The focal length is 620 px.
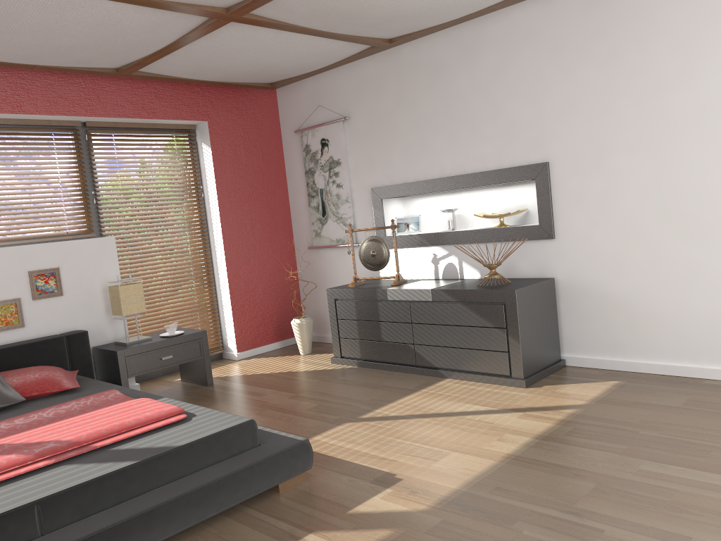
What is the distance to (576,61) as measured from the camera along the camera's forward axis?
390cm

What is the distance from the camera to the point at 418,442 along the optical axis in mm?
3113

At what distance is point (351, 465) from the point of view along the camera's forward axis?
292cm

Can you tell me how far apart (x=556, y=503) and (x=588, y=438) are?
68 centimetres

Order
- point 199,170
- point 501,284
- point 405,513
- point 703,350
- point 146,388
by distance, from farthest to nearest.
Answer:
point 199,170 > point 146,388 > point 501,284 > point 703,350 > point 405,513

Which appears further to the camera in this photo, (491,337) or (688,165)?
(491,337)

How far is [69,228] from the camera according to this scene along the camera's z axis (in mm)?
4710

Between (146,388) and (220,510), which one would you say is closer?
(220,510)

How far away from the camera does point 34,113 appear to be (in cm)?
438

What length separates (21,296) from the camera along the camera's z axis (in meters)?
4.21

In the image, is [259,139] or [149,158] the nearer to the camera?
[149,158]

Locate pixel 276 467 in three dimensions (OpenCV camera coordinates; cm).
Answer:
(-36, 84, 265)

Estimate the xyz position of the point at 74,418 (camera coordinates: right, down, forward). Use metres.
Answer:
(-1.34, 0.69, 2.92)

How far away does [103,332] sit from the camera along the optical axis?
15.1ft

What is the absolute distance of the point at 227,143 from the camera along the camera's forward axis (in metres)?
5.52

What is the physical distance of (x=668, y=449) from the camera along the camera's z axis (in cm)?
271

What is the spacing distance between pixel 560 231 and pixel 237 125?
3.02 metres

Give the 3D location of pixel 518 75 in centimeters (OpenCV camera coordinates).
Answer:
(106, -131, 419)

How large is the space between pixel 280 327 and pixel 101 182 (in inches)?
80.1

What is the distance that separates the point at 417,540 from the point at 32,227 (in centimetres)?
369

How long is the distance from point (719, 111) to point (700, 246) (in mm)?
743

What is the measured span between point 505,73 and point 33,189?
349 centimetres

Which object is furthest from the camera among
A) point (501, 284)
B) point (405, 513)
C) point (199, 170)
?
point (199, 170)
